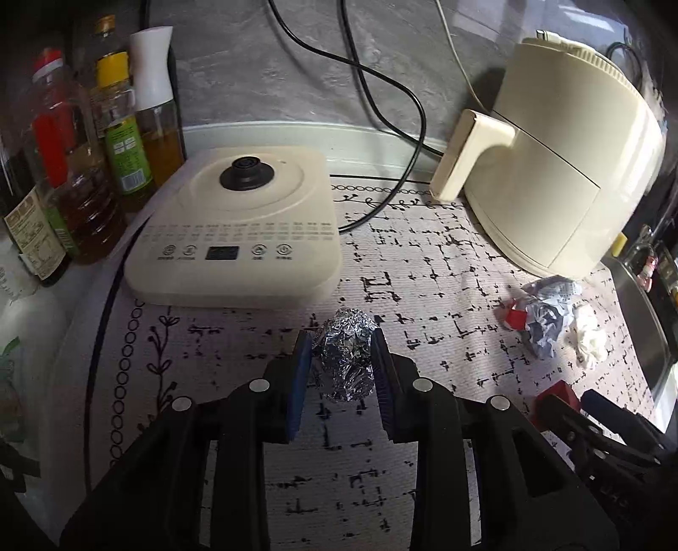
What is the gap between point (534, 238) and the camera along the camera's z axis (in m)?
0.21

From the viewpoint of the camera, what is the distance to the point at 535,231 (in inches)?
8.14

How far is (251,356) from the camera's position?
0.16m

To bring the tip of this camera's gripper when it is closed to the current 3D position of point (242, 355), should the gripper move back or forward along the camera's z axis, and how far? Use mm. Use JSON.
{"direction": "forward", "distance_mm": 24}

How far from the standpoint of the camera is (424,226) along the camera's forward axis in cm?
27.1

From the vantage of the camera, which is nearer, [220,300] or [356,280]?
[220,300]

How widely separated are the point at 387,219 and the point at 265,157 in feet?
0.51

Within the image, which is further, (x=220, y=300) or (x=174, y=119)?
(x=174, y=119)

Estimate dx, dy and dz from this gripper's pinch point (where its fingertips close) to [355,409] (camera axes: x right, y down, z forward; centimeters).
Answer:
(1.0, 4.9, 1.2)

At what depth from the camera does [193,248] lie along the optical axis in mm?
172

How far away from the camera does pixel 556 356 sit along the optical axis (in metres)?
0.18

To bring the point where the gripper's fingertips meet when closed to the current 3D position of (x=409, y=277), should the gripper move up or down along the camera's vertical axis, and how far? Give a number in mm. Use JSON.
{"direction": "up", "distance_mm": 29}

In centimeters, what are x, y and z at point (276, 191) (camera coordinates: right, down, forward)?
(-5.8, -7.4, 23.0)

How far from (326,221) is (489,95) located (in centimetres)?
33.6

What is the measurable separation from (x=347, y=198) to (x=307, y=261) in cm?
13.6

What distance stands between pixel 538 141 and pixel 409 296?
0.20 meters

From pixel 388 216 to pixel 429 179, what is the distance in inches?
5.05

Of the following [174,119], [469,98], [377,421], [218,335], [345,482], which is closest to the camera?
[345,482]

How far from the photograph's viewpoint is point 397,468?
0.12 metres

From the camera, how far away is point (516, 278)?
9.42 inches

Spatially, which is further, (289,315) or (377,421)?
(289,315)

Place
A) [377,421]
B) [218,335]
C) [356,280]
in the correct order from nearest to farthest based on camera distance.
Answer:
[377,421] < [218,335] < [356,280]

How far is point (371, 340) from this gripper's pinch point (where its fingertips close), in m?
0.02

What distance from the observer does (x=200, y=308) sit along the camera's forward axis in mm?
171

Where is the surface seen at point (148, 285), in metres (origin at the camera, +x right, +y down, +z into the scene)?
(-0.131, 0.009, 0.146)

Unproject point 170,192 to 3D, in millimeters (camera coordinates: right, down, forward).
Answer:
(-167, -78, 212)

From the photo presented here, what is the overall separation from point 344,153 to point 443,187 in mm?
151
